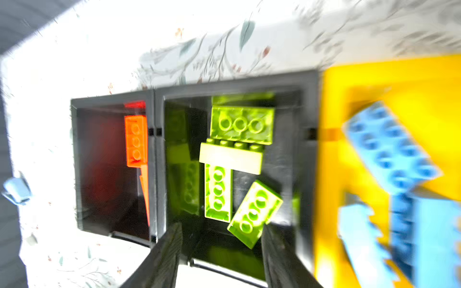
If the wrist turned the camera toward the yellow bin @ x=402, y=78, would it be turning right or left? right
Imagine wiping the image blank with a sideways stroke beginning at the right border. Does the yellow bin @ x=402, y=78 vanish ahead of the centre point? yes
